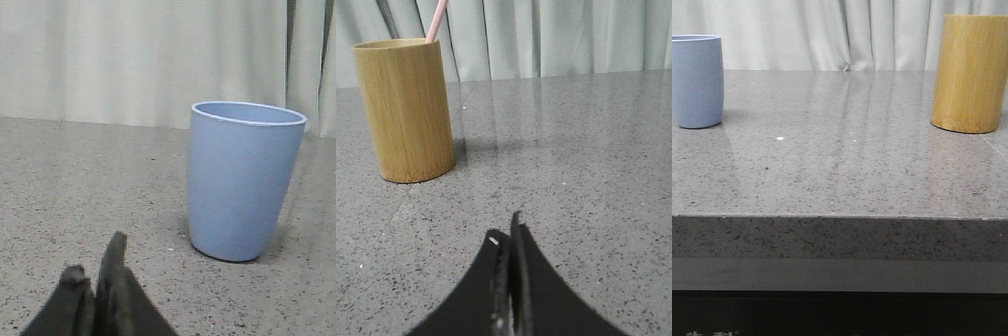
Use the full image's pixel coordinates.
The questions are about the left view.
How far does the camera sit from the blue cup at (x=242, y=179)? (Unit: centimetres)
34.0 centimetres.
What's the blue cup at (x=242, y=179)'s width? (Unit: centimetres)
7.0 centimetres.
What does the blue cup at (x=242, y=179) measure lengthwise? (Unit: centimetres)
12.4 centimetres.
